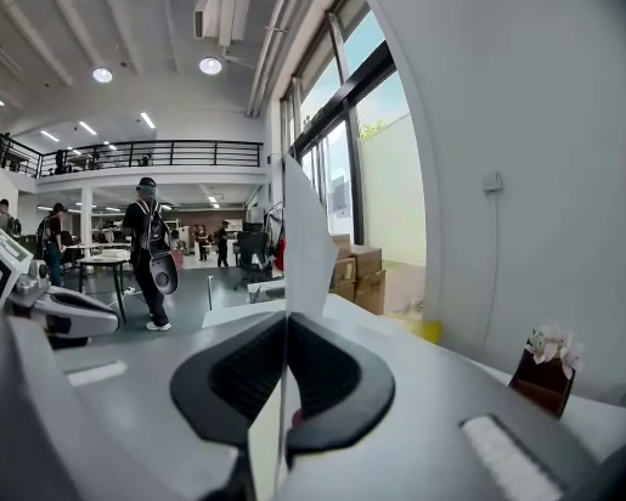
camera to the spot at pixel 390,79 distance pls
48.2 inches.

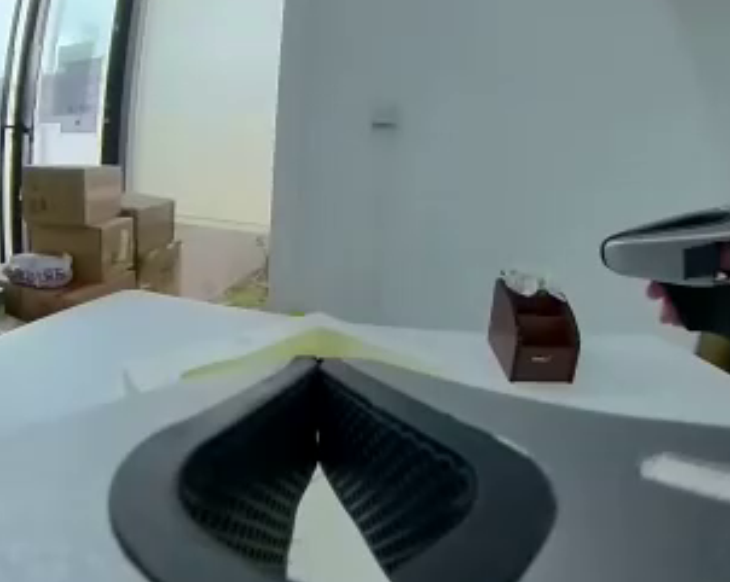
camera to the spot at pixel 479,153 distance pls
44.4 inches.

